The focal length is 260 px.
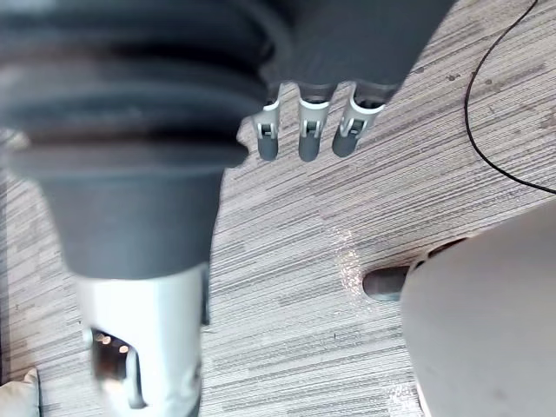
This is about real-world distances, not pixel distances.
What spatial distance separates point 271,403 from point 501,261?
62.2 centimetres

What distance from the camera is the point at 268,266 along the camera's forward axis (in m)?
0.666

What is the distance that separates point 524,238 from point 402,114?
49.8cm

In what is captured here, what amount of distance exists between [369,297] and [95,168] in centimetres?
59.7

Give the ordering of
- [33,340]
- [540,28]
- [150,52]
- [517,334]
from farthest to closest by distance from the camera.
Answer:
[33,340] → [540,28] → [517,334] → [150,52]

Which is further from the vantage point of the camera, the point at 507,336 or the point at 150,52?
the point at 507,336

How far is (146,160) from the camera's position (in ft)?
0.148

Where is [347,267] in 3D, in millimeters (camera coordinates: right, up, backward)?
(171, -110, -588)

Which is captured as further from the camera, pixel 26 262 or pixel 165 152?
pixel 26 262

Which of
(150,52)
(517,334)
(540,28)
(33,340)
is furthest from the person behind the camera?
(33,340)

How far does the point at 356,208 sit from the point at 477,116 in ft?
0.967

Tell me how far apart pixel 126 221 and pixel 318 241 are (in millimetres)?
582

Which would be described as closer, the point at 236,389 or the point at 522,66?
the point at 522,66

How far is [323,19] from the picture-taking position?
0.177 feet

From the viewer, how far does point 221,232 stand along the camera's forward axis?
73.2 centimetres

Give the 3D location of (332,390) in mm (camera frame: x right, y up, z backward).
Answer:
(135, -381, -575)

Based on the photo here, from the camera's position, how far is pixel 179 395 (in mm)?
64

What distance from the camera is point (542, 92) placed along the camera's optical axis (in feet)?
1.595

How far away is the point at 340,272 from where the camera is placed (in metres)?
0.596

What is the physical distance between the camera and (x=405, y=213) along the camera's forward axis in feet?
1.779

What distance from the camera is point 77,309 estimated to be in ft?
2.932

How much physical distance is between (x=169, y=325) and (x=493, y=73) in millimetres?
739

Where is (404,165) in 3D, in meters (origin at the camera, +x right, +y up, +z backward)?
(0.285, 0.113, -0.560)
